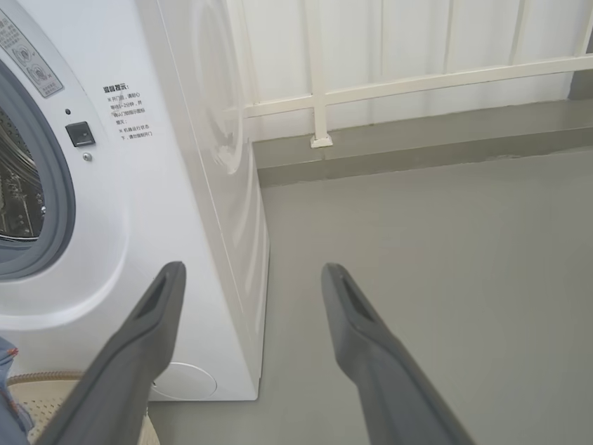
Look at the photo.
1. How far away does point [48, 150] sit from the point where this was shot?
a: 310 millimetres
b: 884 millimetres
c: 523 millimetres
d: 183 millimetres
a
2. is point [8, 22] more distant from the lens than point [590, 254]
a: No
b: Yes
a
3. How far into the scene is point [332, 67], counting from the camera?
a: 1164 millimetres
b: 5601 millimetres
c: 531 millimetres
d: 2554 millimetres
a
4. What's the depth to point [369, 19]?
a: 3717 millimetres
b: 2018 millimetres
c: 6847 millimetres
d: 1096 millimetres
d
